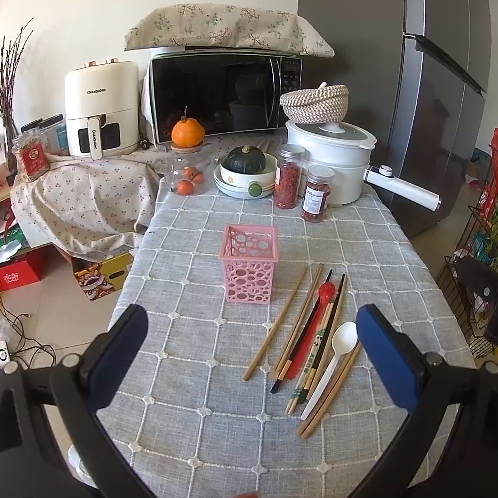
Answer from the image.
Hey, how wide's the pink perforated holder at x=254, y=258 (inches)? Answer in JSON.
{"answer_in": 2.7}

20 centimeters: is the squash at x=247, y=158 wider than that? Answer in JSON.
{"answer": false}

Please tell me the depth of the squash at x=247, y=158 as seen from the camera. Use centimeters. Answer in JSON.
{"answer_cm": 58.5}

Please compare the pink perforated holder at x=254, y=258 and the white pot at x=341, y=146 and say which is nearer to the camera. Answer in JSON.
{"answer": "pink perforated holder"}

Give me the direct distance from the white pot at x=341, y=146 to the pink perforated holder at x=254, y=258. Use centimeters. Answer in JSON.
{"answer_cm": 33.8}

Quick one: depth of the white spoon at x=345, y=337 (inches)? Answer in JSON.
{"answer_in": 12.5}

